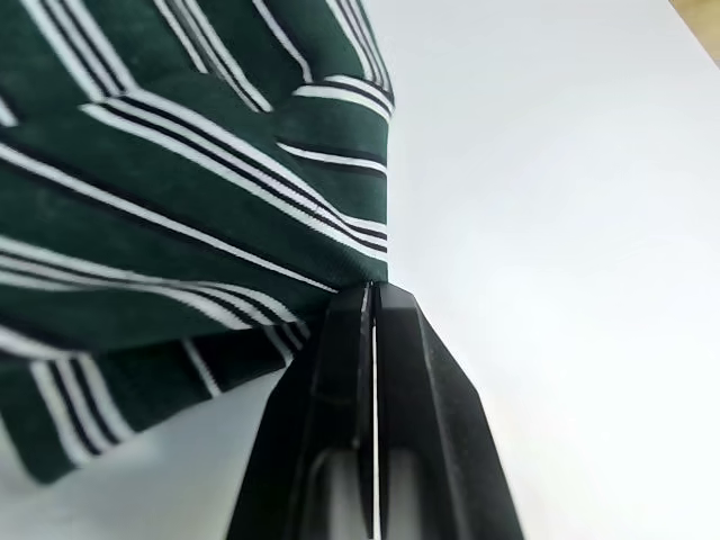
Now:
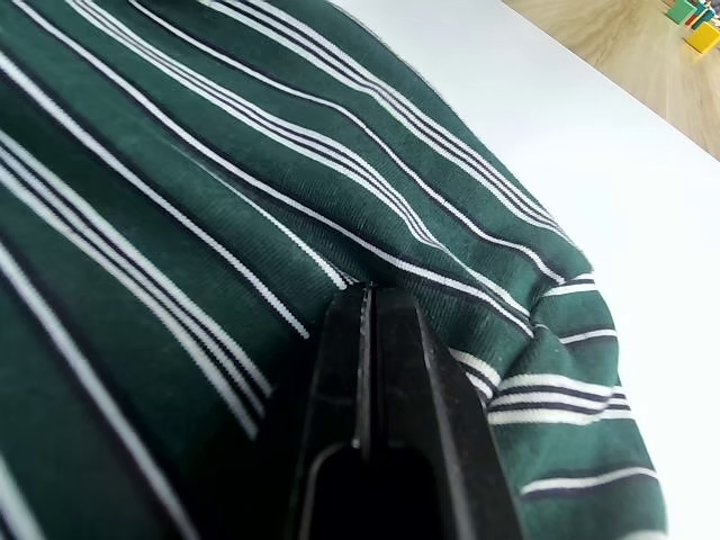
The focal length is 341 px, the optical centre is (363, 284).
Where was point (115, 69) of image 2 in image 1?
out of view
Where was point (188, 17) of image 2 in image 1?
out of view
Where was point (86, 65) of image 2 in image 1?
out of view
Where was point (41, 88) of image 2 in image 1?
out of view
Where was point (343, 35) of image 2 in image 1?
out of view
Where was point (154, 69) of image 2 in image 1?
out of view
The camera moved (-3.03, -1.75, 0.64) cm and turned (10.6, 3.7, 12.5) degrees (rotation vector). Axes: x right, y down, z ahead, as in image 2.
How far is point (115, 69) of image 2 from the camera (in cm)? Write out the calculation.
Match in image 1: out of view, so can't triangulate
Depth ≈ 10.2 cm
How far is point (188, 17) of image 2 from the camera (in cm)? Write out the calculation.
Match in image 1: out of view, so can't triangulate
Depth ≈ 11.3 cm
